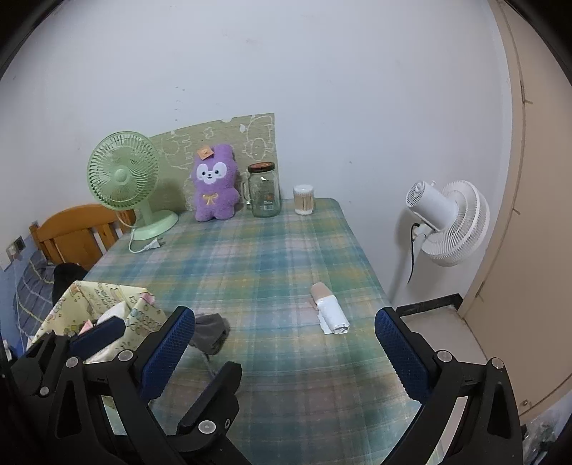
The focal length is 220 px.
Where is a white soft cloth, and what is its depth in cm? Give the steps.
Pixel: (332, 320)
Edge pixels: (319, 322), (342, 310)
Size in the image = sqrt((342 - 319)**2 + (322 - 310)**2) = 26 px
True size ~ 3.5 cm
Depth = focal length * true size / size in the image = 220 * 3.5 / 26 = 29.6 cm
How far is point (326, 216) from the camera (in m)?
0.571
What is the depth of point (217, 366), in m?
0.242
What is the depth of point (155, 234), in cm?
56.6
